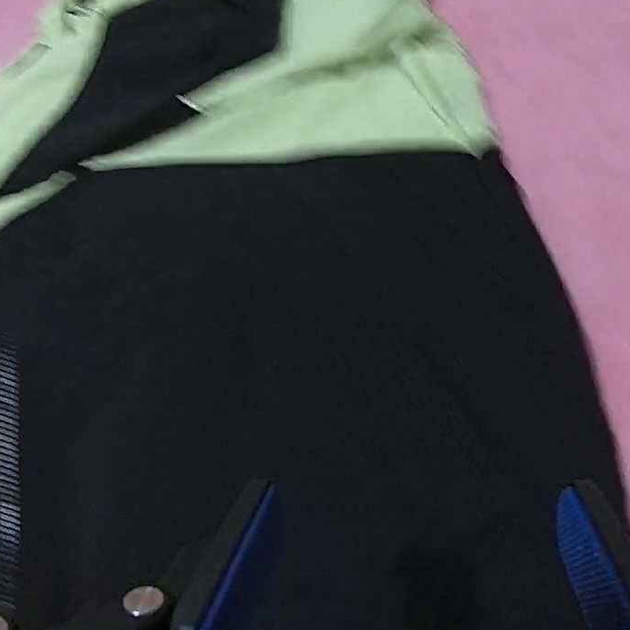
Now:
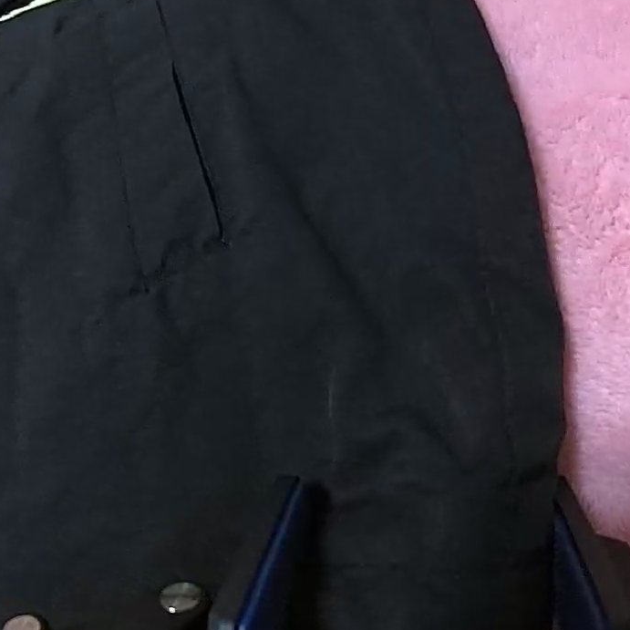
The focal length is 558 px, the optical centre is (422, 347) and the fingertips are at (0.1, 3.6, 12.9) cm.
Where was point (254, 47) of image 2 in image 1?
[367, 244]
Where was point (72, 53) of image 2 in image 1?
[184, 218]
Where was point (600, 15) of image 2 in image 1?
[615, 236]
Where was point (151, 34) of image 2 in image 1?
[266, 215]
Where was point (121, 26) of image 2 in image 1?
[234, 204]
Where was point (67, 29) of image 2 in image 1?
[174, 196]
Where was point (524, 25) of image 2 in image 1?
[568, 249]
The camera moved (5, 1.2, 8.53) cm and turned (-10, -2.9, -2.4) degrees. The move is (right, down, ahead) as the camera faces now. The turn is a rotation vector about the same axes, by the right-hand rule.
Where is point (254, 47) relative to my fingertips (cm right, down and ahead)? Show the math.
Match in image 1: (367, 244)
Lens distortion: too large to triangulate
Depth ≈ 14.0 cm
Right of the camera ≈ -4.9 cm
Down from the camera ≈ -8.7 cm
From the fingertips = (right, down, depth) − fingertips = (-4.9, -8.7, 14.0) − (0.1, 3.6, 12.9) = (-5.0, -12.3, 1.1) cm
Between the fingers? no
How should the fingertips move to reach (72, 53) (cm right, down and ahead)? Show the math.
Match in image 1: (184, 218)
Lens distortion: too large to triangulate
Depth ≈ 15.7 cm
Right of the camera ≈ -13.1 cm
Down from the camera ≈ -11.0 cm
From the fingertips = (right, down, depth) − fingertips = (-13.1, -11.0, 15.7) − (0.1, 3.6, 12.9) = (-13.2, -14.6, 2.8) cm
Between the fingers? no
